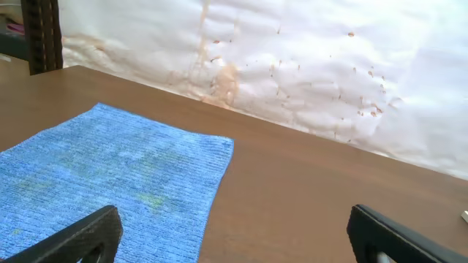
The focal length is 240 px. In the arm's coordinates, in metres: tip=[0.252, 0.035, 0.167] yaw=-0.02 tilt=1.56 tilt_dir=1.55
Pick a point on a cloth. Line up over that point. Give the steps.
Cloth: at (95, 183)
Going straight down, the gripper lands: below the image
Error right in the image ≈ -0.153 m
Error up in the image ≈ 0.165 m
Image right, in the arm's axes = (cos(yaw), sin(yaw)) = (cos(-0.02), sin(-0.02)) = (1.000, -0.020)
Image up, in the arm's axes = (-sin(yaw), cos(yaw)) = (0.020, 1.000)
Move = error right × image right + error up × image up = -0.153 × (1.000, -0.020) + 0.165 × (0.020, 1.000) = (-0.150, 0.168) m
Target = tip + move = (0.252, 0.035) + (-0.150, 0.168) = (0.102, 0.203) m
Distance to move = √((-0.150)² + 0.168²) = 0.225 m
Lined up before moving (within 0.02 m)? 0.225 ≥ 0.02, so no
